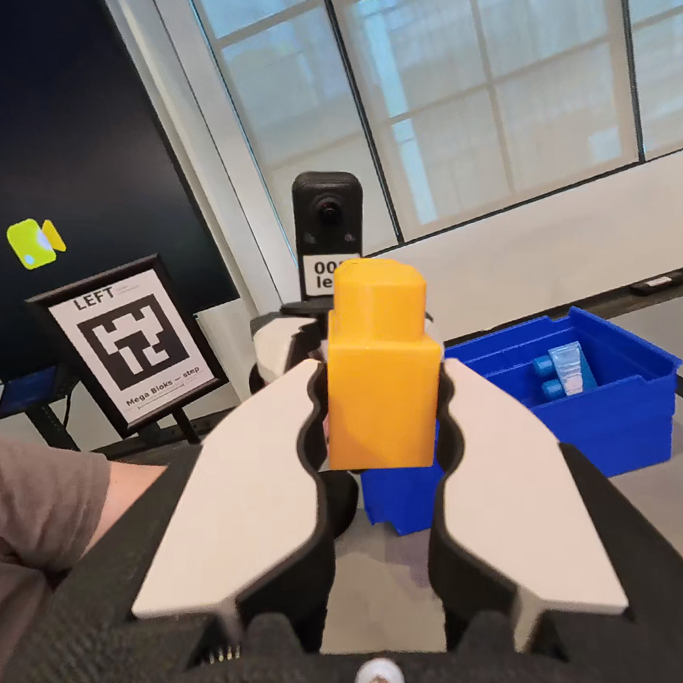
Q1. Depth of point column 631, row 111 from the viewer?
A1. Looks like 99.7 inches.

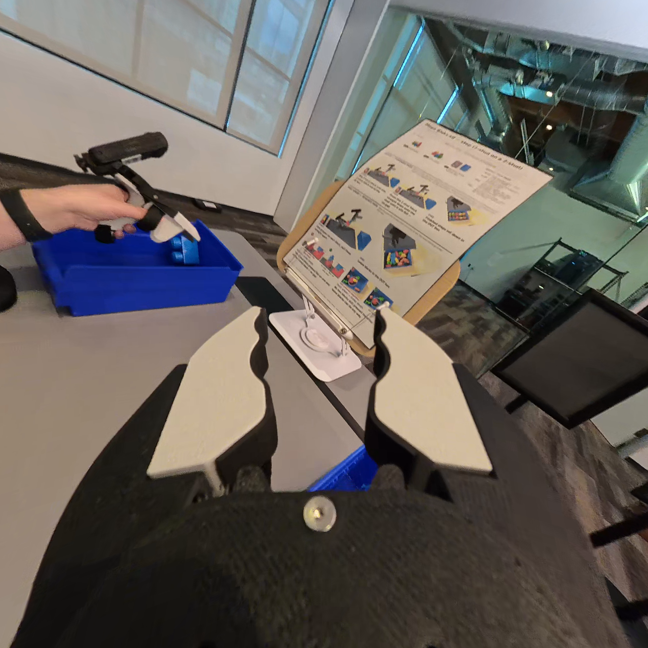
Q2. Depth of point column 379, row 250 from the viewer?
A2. Looks like 19.8 inches.

